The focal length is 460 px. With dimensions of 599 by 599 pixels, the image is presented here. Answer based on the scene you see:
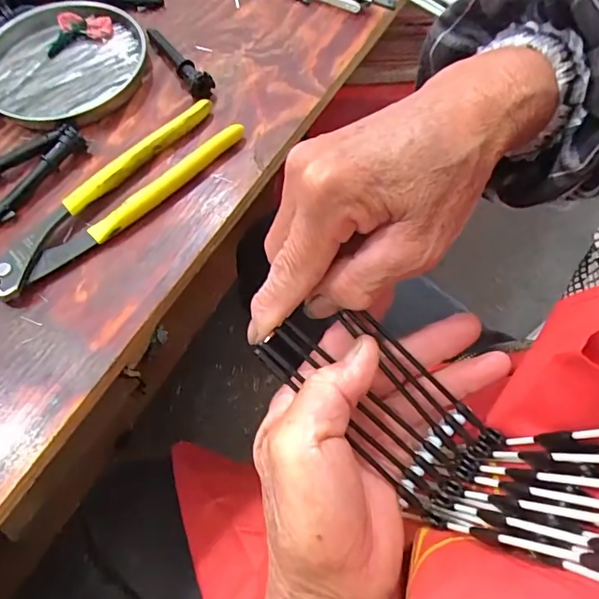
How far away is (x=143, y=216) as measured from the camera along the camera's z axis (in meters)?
0.317

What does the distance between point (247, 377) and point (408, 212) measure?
88.3 centimetres

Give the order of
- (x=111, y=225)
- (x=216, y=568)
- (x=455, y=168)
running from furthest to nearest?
1. (x=216, y=568)
2. (x=111, y=225)
3. (x=455, y=168)

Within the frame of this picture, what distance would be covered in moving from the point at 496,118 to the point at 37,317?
28.1 centimetres

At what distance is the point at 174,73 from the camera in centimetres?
37.5

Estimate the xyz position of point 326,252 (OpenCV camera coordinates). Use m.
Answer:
(0.011, -0.020, 0.194)

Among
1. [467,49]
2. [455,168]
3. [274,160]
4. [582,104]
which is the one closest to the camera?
[455,168]

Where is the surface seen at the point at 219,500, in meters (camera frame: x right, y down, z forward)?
(-0.078, 0.196, 0.450)

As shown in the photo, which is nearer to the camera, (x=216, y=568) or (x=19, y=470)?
(x=19, y=470)

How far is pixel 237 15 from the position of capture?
0.404 meters

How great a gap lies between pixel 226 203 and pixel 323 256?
162 mm

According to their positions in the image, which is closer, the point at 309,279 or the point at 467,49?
the point at 309,279

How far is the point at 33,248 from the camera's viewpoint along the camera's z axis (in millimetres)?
296

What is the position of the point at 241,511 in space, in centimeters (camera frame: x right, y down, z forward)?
(-5.5, 20.1, 43.9)

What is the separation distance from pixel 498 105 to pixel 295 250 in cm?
10.0

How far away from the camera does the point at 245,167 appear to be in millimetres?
343

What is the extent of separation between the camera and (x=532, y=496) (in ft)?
0.591

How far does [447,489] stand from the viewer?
0.729 feet

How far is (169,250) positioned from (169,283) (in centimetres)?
2.5

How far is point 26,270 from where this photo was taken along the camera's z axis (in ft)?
0.955

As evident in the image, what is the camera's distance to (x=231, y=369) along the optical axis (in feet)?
3.355

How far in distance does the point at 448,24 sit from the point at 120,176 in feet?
0.748

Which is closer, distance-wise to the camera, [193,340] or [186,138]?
[186,138]
